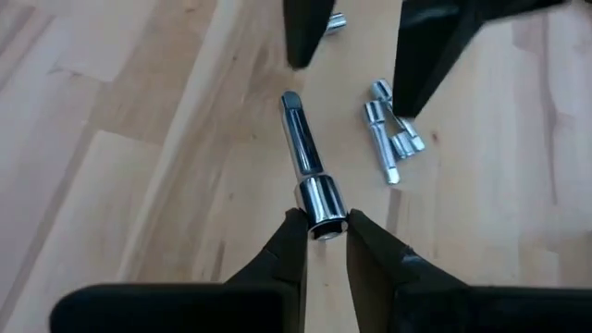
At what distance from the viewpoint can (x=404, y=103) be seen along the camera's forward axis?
13.7 centimetres

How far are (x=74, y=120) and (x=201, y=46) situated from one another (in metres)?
0.104

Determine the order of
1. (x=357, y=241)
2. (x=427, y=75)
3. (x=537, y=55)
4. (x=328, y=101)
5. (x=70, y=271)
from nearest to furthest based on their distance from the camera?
(x=357, y=241) < (x=427, y=75) < (x=70, y=271) < (x=328, y=101) < (x=537, y=55)

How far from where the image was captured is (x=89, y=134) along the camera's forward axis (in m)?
0.198

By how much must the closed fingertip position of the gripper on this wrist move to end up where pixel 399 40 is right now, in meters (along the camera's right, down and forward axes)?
(0.042, -0.085, 0.044)

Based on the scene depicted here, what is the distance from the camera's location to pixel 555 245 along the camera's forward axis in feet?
0.901

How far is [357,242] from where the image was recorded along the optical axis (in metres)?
0.081

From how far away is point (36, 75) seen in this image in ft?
0.653

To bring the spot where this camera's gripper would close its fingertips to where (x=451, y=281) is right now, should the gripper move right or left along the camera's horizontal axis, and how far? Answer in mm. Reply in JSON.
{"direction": "right", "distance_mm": 21}

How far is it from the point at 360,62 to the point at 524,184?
0.646ft

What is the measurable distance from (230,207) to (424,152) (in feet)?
0.568

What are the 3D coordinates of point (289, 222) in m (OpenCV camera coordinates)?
(-0.003, 0.017, 0.093)

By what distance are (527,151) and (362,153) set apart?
184 millimetres

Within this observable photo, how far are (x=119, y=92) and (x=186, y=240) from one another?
0.115 meters

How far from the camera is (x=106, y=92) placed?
0.681 feet

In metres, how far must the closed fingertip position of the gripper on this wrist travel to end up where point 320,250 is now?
0.117

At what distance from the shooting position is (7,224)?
0.174 meters

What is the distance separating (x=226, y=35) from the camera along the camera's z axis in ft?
0.798

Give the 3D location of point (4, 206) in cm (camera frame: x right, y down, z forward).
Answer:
(-17.5, 2.3, 17.6)

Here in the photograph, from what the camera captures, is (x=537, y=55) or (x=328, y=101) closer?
(x=328, y=101)

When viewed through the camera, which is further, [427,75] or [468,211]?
[468,211]

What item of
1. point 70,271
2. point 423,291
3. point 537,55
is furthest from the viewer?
point 537,55

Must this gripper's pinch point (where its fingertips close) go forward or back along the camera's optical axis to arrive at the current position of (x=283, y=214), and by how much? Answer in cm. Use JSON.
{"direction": "forward", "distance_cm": 10.9}

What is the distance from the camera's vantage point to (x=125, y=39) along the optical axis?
0.221 metres

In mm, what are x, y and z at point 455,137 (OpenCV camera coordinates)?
(147, -29, 277)

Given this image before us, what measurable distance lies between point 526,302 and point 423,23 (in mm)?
143

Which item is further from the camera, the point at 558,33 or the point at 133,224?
the point at 558,33
